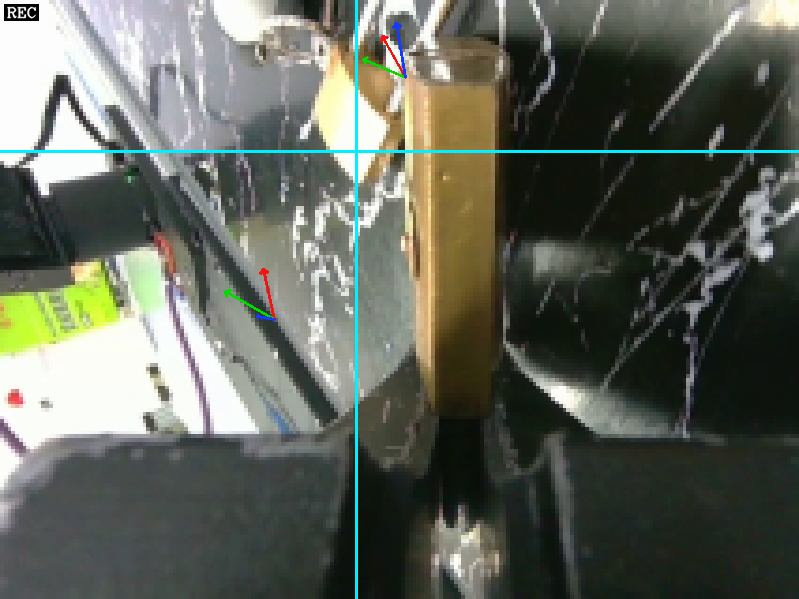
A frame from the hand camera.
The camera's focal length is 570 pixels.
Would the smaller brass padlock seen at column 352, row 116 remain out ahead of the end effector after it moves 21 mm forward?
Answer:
Yes
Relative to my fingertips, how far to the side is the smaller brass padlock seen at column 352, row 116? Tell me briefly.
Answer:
Around 29 mm left.
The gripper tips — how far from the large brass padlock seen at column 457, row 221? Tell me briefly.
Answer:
Around 79 mm, I'd say.
